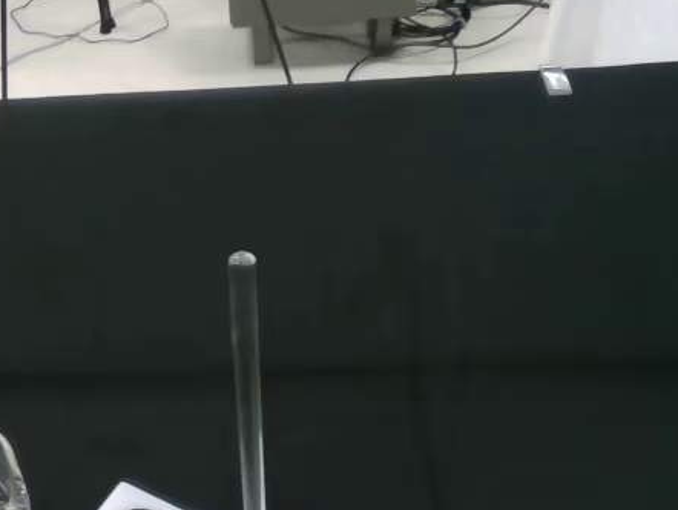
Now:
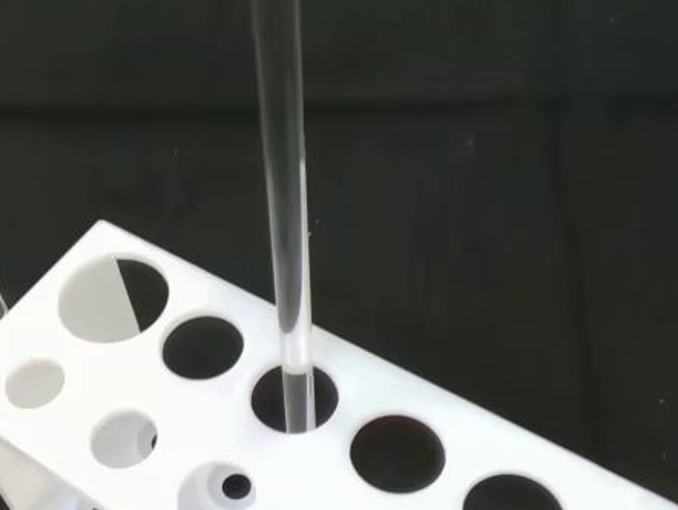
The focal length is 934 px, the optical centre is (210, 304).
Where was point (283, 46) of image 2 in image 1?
[251, 419]
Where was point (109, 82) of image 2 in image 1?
[96, 350]
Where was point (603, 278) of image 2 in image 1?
[457, 497]
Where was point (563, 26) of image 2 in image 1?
[421, 306]
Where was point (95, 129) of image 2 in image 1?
[88, 389]
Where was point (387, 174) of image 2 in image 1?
[305, 420]
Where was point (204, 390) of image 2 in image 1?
out of view
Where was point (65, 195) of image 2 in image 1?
[69, 442]
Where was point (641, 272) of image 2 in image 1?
[482, 492]
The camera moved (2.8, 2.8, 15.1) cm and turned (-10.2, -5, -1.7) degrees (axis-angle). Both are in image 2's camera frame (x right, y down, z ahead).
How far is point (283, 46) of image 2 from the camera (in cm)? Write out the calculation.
In image 1: (251, 419)
Lens distortion: small
With the camera's turn undone = (251, 419) rotated by (10.2, 5, 1.7) degrees = (332, 255)
Parallax in y = 255 - 46 = 209 px
Pixels from centre = 255 - 304 = -49 px
Depth = (focal length · move down - pixels from centre · move ahead) / parallax = (934 · 2.8 - (-49) · 15.1) / 209 = (2615.2 - (-739.9)) / 209 = 3355.1 / 209 = 16.1 cm
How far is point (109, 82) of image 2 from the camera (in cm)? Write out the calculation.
In image 1: (96, 350)
Lens distortion: small
With the camera's turn undone = (96, 350) rotated by (10.2, 5, 1.7) degrees = (179, 181)
Parallax in y = 181 - 82 = 99 px
Pixels from centre = 181 - 304 = -123 px
Depth = (focal length · move down - pixels from centre · move ahead) / parallax = (934 · 2.8 - (-123) · 15.1) / 99 = (2615.2 - (-1857.3)) / 99 = 4472.5 / 99 = 45.2 cm
